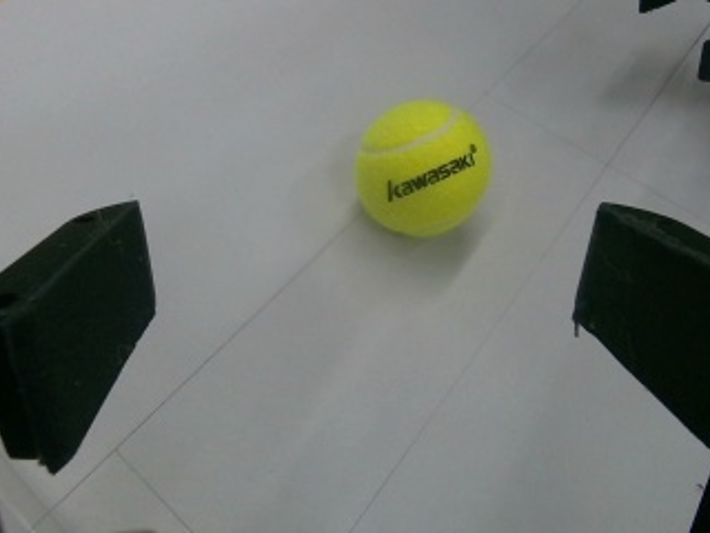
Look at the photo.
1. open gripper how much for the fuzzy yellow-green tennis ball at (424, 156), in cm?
The width of the fuzzy yellow-green tennis ball at (424, 156) is 6.0 cm.
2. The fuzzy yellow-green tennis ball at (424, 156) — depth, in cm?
The fuzzy yellow-green tennis ball at (424, 156) lies at roughly 21.2 cm from the camera.
